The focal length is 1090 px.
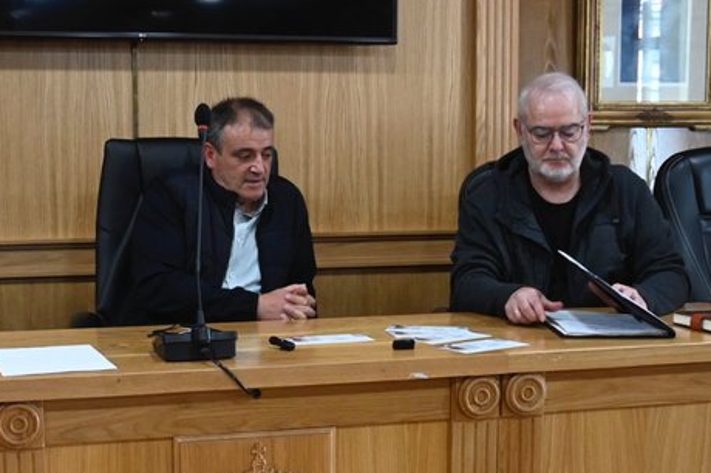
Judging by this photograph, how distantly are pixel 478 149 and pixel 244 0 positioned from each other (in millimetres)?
888

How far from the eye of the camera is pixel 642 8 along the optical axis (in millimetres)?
3987

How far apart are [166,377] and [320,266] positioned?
69.7 inches

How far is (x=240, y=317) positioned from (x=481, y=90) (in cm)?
137

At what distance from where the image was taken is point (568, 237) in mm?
2654

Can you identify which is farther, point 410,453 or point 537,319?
point 537,319

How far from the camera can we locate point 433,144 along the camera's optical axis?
3566 mm

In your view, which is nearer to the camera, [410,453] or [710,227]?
[410,453]

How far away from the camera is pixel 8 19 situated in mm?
3046

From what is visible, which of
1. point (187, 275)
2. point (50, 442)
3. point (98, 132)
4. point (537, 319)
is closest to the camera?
point (50, 442)

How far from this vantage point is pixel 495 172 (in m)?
2.72

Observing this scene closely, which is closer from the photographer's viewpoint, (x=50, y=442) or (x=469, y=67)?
(x=50, y=442)

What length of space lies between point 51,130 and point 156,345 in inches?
59.2

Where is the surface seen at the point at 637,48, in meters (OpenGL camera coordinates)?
(0.99, 0.66, -4.00)

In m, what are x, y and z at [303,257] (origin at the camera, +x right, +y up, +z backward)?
(-0.14, -0.06, -2.90)

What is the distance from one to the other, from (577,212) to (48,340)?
4.19 ft

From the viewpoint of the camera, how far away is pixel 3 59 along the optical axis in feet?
10.3

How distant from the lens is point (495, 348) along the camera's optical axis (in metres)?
1.95

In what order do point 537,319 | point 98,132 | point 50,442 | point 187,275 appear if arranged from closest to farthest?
1. point 50,442
2. point 537,319
3. point 187,275
4. point 98,132

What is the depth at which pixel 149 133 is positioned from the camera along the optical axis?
3.27m

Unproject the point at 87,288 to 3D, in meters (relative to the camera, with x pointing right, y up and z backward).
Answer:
(-0.81, -0.16, -3.24)

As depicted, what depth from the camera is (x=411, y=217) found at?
3.56 metres

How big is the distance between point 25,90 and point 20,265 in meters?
0.52
